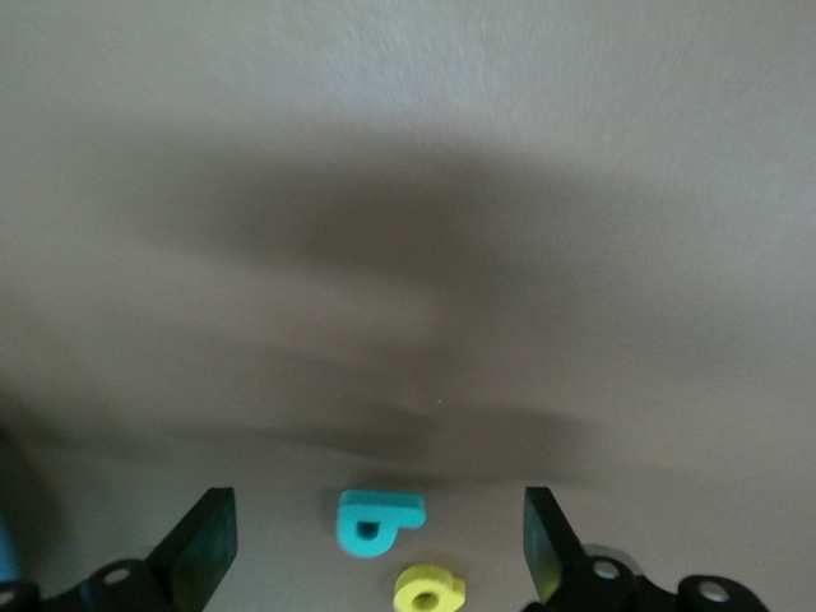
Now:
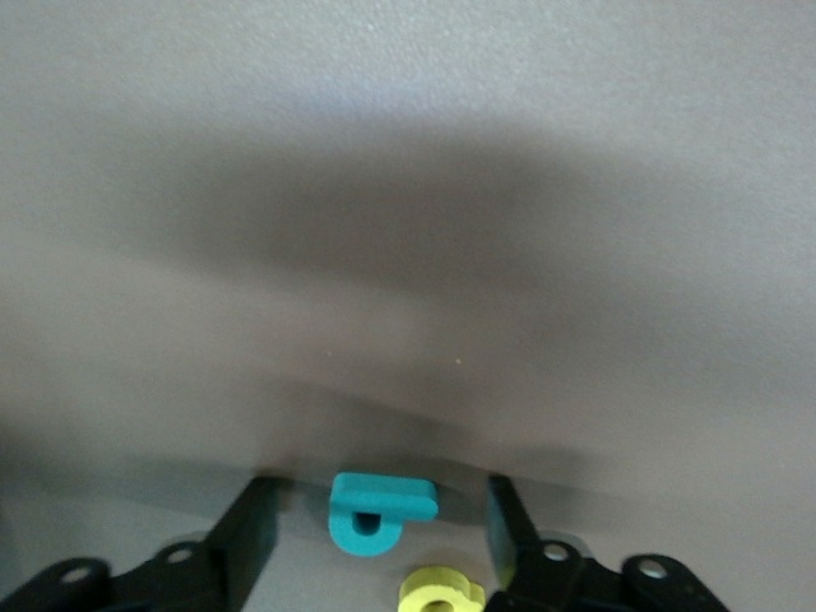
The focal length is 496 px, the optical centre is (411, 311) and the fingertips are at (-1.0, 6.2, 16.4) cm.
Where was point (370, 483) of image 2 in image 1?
[373, 499]
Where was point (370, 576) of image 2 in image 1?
[369, 573]
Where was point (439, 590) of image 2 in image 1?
[427, 584]
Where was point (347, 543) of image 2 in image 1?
[351, 546]
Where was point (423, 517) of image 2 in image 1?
[414, 524]
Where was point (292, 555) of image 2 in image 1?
[292, 545]
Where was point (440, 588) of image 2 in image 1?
[428, 581]
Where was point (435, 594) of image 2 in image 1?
[424, 587]
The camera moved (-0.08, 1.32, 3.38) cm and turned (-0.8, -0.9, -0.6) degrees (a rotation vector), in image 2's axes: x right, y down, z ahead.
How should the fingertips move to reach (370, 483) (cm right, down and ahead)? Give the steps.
Same point in image 1: (373, 499)
Lens distortion: small
Without the rotation = (373, 499) rotated by (0.8, 0.9, 0.6) degrees = (379, 491)
Disparity in x = 379 − 370 = 9 px, too small to triangulate
Depth ≈ 14.5 cm
Right of the camera = (x − centre x) × depth / focal length = (370 − 411) × 14.5 / 496 = -1.2 cm
Down from the camera = (y − centre y) × depth / focal length = (483 − 311) × 14.5 / 496 = 5.0 cm
From the fingertips = (right, down, depth) − fingertips = (-1.2, 5.0, 14.5) − (-1.0, 6.2, 16.4) = (-0.2, -1.2, -1.9) cm
Between the fingers? maybe
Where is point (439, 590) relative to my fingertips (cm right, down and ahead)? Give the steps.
Same point in image 1: (427, 584)
Lens distortion: small
Without the rotation = (427, 584) rotated by (0.8, 0.9, 0.6) degrees = (432, 575)
Disparity in y = 575 − 590 = -15 px
Pixels from centre = 575 − 311 = 264 px
Depth = (focal length × move down − pixels from centre × move ahead) / disparity = (496 × 1.32 − 264 × 3.38) / (-15) = (654.72 − 892.32) / (-15) = -237.6 / (-15) = 15.8 cm
Right of the camera = (x − centre x) × depth / focal length = (439 − 411) × 15.8 / 496 = 0.9 cm
Down from the camera = (y − centre y) × depth / focal length = (590 − 311) × 15.8 / 496 = 8.9 cm
From the fingertips = (right, down, depth) − fingertips = (0.9, 8.9, 15.8) − (-1.0, 6.2, 16.4) = (1.9, 2.7, -0.6) cm
Between the fingers? no
